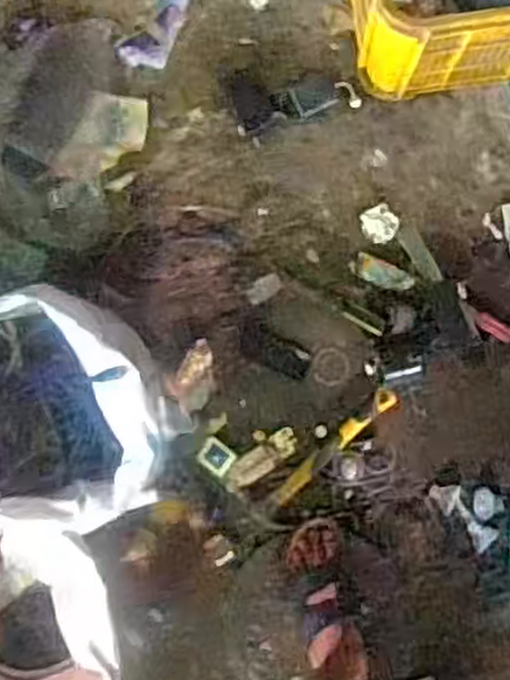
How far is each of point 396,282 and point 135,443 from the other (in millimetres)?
518

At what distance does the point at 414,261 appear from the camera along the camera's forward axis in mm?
1284

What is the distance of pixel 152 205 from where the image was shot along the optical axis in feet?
4.24

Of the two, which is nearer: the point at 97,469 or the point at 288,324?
the point at 97,469

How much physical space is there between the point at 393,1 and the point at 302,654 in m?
0.91

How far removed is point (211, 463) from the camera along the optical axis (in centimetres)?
126.1

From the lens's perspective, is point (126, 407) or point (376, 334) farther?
point (376, 334)

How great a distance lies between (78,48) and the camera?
1269mm

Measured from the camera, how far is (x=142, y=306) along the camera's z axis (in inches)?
50.51

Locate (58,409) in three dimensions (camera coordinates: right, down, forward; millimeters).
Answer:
(-215, 74, 966)

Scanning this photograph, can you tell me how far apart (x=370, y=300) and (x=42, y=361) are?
1.675 ft

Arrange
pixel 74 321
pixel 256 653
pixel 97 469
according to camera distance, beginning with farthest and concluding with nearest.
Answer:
pixel 256 653
pixel 97 469
pixel 74 321

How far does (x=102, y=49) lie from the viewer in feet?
4.18

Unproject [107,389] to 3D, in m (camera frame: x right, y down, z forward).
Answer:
(-0.152, 0.050, 0.906)

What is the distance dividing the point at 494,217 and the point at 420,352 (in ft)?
0.83

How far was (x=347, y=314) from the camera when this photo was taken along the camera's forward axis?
1.27 m

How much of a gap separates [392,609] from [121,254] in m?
0.67

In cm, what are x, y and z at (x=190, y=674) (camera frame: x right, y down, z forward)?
(-8.8, 47.5, 126.1)

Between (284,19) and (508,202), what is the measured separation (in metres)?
0.46

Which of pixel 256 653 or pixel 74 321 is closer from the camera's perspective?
pixel 74 321

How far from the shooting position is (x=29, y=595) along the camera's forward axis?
3.792ft

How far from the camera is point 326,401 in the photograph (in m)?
1.28

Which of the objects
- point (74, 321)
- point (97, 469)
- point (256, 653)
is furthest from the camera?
point (256, 653)
